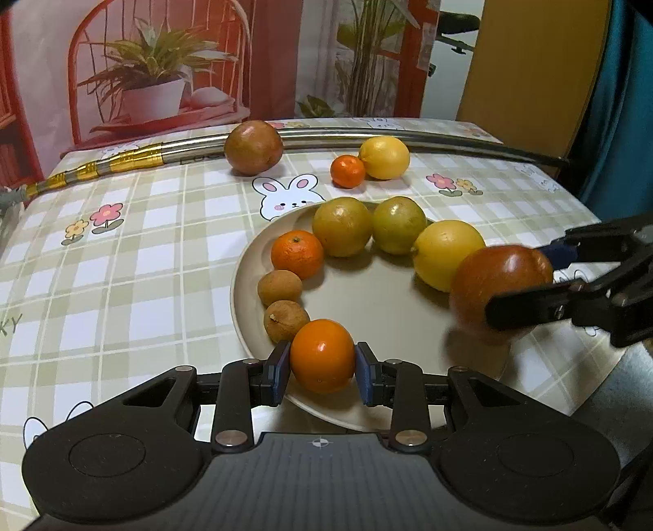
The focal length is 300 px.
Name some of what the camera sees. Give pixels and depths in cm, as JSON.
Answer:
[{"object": "brown fruit", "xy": [253, 147], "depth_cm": 30.0}, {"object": "brown longan", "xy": [286, 321], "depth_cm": 17.3}, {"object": "plate", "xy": [367, 294], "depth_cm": 22.3}, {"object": "yellow lemon", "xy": [385, 157], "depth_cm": 32.1}]

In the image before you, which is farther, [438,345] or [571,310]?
[438,345]

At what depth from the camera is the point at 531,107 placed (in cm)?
51.9

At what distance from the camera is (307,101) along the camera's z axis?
66.8 cm

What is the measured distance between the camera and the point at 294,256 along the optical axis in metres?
0.208

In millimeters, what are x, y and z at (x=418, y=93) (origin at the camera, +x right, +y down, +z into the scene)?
(282, -525, 737)

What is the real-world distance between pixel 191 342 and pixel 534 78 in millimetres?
826

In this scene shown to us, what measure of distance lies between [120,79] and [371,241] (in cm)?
62.4

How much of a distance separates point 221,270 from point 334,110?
0.646 metres

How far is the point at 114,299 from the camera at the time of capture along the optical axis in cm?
20.0

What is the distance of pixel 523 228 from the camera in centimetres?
32.3

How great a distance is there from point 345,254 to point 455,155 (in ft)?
1.143

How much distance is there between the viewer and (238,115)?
62.9cm

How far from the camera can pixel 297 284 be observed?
19.9 cm

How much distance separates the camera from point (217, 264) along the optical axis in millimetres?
237

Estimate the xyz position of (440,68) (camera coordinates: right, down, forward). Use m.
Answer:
(0.461, -0.803, 0.918)

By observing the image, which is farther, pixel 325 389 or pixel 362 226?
pixel 362 226

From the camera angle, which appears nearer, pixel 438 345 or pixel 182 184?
pixel 438 345
